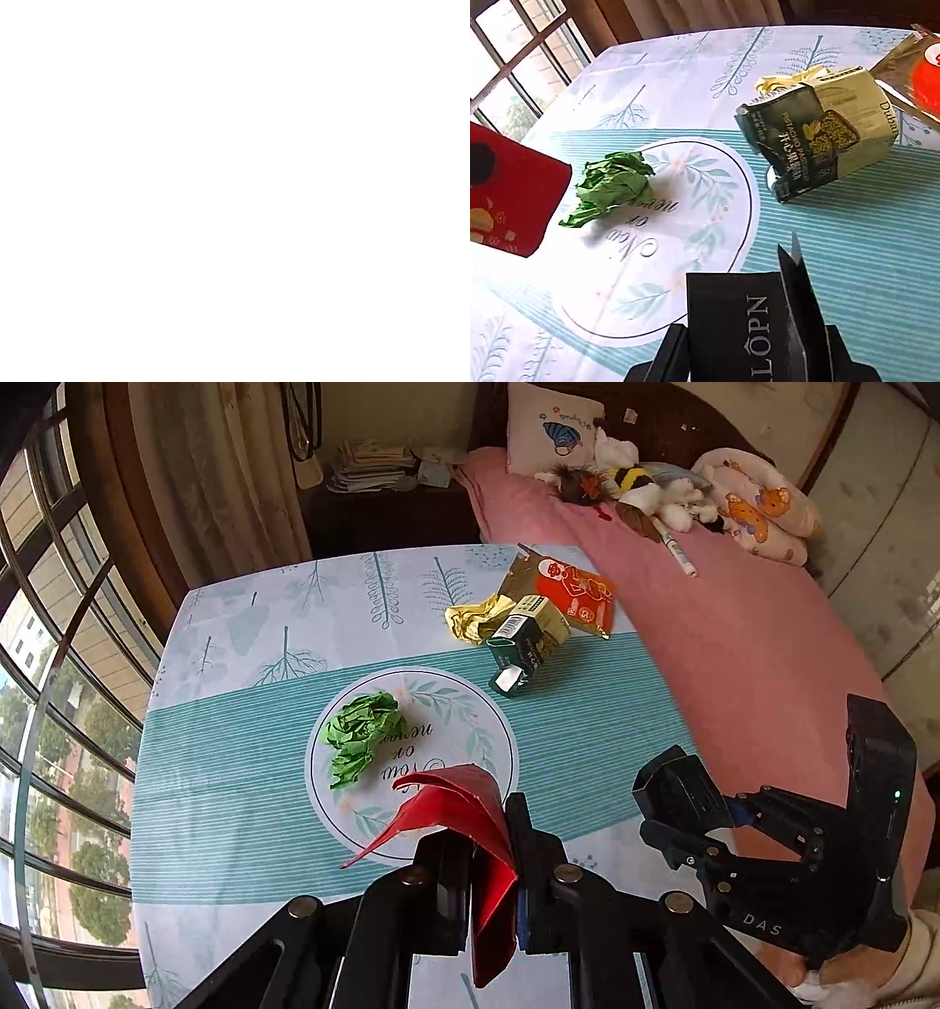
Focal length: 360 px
Estimate the distance from the camera to the tablecloth @ (x=939, y=243). No need to be exact.
Answer: 20 cm
Can you tell how far the surface at (x=623, y=72) is from the camera? No need to be exact.
Answer: 54 cm
What's the distance from my viewpoint to the surface at (x=871, y=356)? No need to be exact.
Answer: 17 cm
depth of the surface at (x=788, y=156)
No need to be exact.
Answer: 22 cm
Which is at a greater distance from the camera, the surface at (x=825, y=95) or the surface at (x=606, y=320)?
Answer: the surface at (x=606, y=320)
From where this photo was taken, how far away is the surface at (x=510, y=67)? No need to be exact.
Answer: 74 cm
